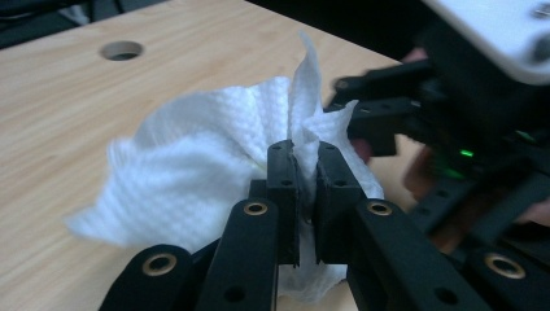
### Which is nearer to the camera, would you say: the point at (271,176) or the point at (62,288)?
the point at (271,176)

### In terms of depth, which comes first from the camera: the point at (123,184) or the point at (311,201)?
the point at (311,201)

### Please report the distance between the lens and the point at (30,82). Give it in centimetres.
about 28.7 centimetres

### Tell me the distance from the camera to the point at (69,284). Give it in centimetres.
about 16.8 centimetres

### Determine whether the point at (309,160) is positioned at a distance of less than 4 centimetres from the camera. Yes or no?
no

